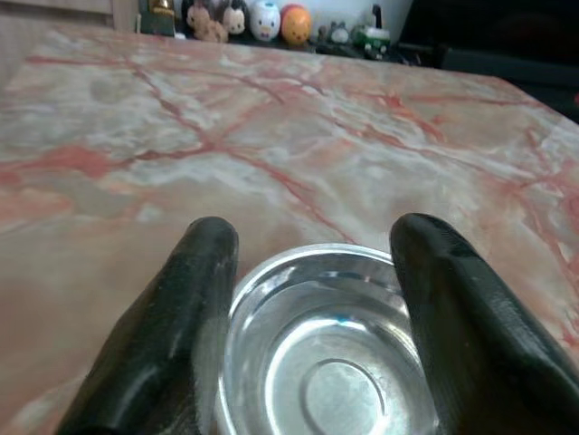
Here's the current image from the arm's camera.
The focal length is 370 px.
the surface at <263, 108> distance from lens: 45.8 centimetres
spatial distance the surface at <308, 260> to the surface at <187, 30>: 111.0 centimetres
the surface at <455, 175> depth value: 41.6 centimetres
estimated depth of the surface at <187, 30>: 109.8 centimetres
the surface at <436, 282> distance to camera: 7.5 centimetres
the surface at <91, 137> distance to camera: 34.5 centimetres
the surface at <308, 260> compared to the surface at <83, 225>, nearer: the surface at <308, 260>
